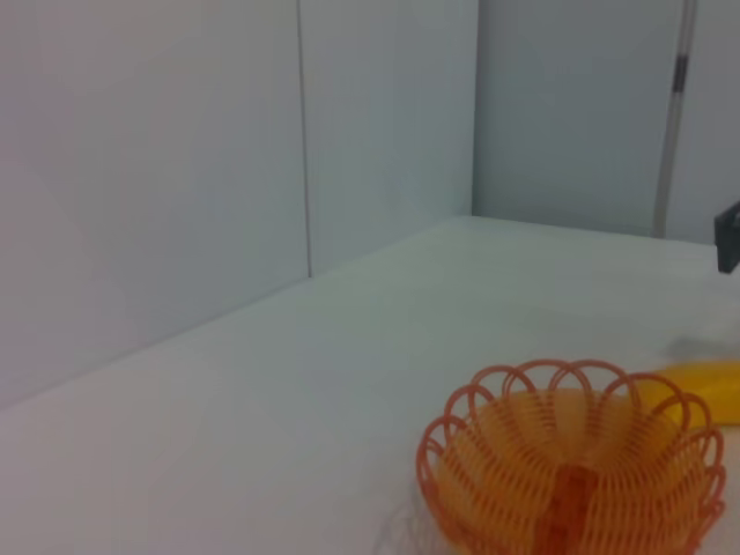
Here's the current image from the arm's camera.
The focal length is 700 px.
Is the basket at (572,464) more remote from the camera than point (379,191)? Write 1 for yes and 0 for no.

0

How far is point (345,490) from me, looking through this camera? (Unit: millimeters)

369 mm

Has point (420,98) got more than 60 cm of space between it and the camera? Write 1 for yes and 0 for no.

1

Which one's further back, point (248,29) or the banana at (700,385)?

point (248,29)

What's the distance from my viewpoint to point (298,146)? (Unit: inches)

25.6 in

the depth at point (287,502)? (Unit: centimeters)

36.1 cm

